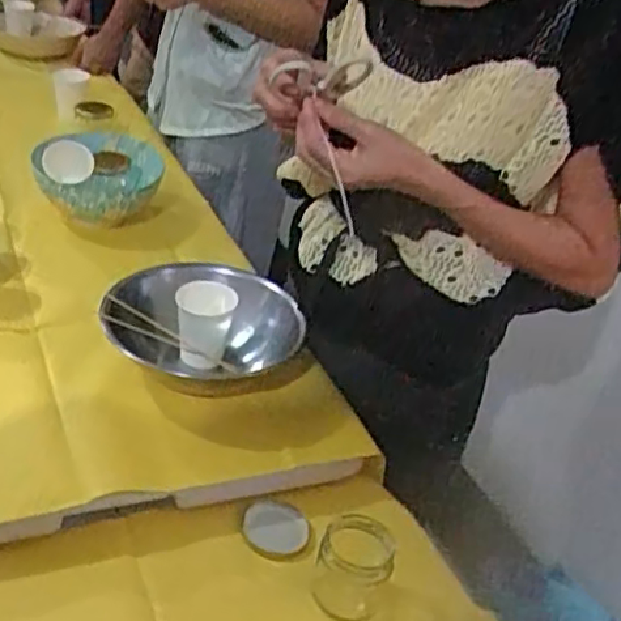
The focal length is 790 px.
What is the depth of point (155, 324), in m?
0.929
